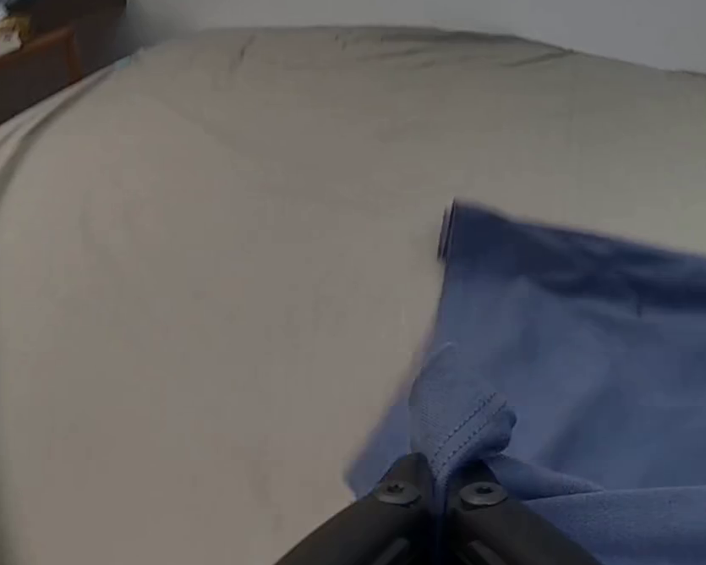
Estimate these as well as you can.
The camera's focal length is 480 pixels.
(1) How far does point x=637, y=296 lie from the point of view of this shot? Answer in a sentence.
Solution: Point x=637, y=296 sits 31.5 centimetres from the camera.
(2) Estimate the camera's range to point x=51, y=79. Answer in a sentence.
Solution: Point x=51, y=79 is at a depth of 105.7 centimetres.
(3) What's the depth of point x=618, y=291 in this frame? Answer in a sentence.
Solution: Relative to the camera, point x=618, y=291 sits at a depth of 31.9 centimetres.
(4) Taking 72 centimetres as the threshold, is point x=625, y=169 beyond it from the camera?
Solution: no
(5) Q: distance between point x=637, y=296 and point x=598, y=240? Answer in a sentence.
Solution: Between point x=637, y=296 and point x=598, y=240, the distance is 6.1 centimetres.
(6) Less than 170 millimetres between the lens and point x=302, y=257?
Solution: no
